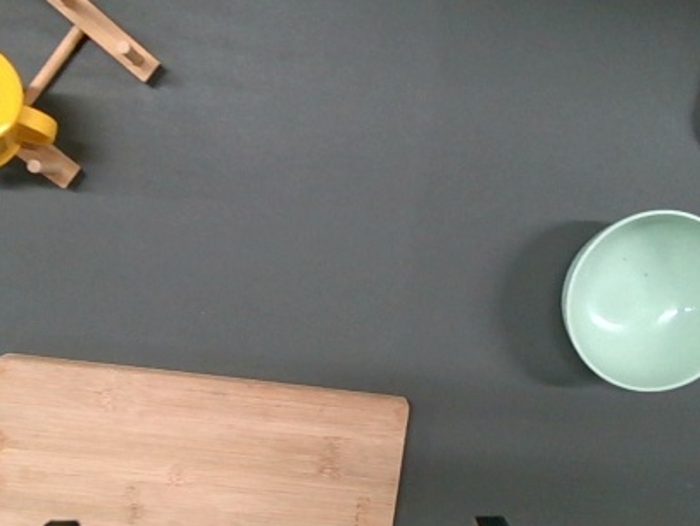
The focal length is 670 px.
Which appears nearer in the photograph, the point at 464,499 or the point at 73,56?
the point at 73,56

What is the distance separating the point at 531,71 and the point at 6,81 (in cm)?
37.4

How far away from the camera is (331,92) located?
0.521 metres

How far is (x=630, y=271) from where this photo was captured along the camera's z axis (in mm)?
541

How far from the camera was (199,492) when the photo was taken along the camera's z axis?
0.530 metres

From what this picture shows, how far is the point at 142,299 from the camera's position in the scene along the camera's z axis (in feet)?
1.724

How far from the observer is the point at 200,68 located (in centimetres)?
51.3

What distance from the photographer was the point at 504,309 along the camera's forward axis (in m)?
0.545

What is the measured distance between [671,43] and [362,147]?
9.87 inches

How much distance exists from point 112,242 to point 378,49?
0.832ft

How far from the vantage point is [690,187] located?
546 mm

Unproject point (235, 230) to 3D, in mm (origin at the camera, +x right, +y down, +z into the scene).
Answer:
(-90, -25, 525)

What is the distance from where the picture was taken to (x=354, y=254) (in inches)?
20.99

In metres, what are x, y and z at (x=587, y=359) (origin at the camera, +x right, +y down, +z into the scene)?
(0.177, 0.073, 0.502)

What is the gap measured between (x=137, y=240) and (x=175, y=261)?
0.033m

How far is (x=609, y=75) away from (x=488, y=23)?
4.04 inches

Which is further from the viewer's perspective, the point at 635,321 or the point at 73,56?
the point at 635,321

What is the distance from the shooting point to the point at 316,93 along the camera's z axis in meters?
0.520

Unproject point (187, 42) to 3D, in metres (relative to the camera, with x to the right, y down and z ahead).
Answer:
(-0.123, -0.166, 0.510)

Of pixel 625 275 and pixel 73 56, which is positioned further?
pixel 625 275

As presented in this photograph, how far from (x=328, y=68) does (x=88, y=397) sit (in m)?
0.319
